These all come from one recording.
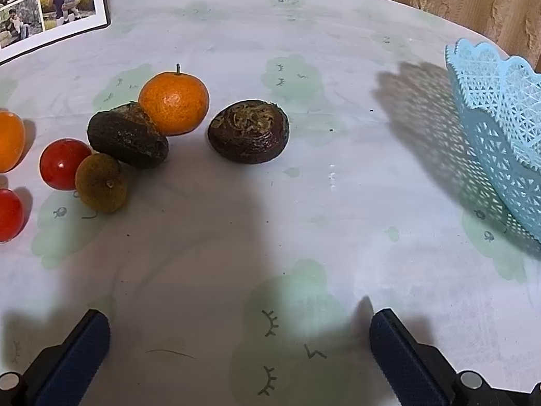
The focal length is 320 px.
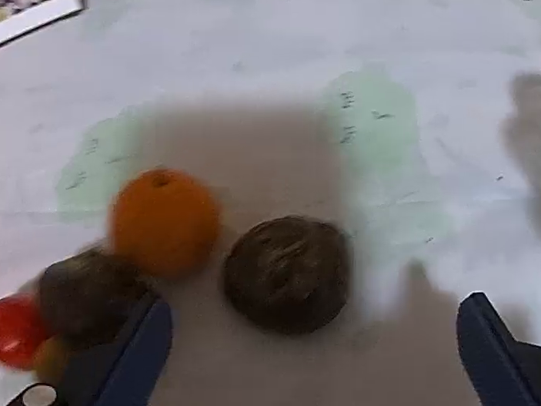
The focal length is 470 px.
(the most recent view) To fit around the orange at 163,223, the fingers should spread 38 mm.
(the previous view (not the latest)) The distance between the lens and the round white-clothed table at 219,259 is 129 mm.
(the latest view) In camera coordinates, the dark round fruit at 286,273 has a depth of 137 mm.
